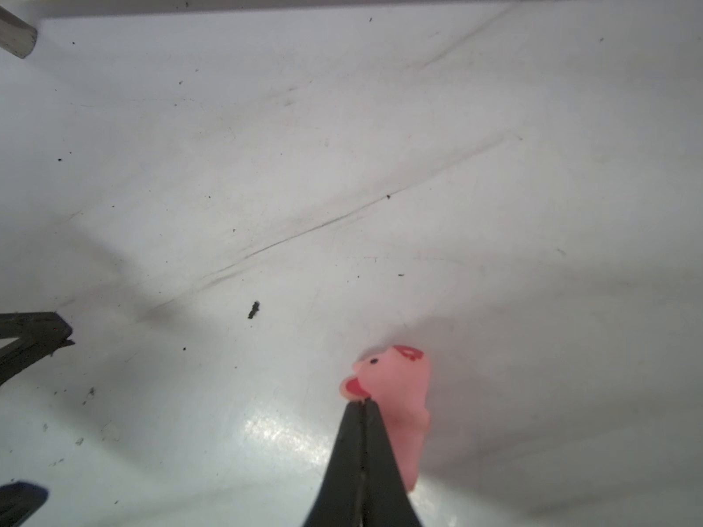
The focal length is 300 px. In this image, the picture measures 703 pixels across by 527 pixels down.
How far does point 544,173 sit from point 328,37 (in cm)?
12.5

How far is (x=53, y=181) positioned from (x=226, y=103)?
0.458 feet

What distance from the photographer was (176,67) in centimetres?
18.2

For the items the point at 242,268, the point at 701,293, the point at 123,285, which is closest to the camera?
the point at 701,293

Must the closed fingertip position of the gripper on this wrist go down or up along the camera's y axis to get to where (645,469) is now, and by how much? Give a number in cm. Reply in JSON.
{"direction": "down", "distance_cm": 1.9}

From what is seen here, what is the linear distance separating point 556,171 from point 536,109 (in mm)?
27

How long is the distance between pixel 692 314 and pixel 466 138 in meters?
0.100

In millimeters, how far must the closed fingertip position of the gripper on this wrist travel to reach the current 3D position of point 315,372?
44

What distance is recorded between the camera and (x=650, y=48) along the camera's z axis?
11.0 cm

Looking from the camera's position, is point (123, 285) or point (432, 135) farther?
point (123, 285)

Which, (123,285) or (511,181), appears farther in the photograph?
(123,285)

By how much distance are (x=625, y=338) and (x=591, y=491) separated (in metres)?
0.051

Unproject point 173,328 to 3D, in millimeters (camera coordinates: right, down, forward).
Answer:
(-94, 32, 161)

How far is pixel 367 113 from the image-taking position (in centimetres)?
14.2

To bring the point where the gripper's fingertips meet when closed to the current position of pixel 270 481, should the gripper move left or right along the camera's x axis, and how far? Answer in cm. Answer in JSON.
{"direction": "left", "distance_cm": 3.8}

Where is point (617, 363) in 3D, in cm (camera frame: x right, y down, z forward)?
(9.5, 3.4, 10.5)

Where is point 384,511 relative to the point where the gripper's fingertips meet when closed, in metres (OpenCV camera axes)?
(0.005, -0.001, -0.038)

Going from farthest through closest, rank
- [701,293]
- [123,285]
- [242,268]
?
[123,285]
[242,268]
[701,293]

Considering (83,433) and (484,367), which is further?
(83,433)

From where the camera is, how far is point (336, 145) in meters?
0.145

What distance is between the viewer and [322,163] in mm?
146

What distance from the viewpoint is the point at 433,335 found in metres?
0.123

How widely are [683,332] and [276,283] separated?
15.9cm

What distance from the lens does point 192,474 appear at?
15.0 centimetres

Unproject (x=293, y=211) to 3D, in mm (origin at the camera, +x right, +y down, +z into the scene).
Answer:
(-29, -25, 148)

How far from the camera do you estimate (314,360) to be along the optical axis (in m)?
0.137

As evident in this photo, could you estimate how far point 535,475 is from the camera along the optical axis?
10.9 cm
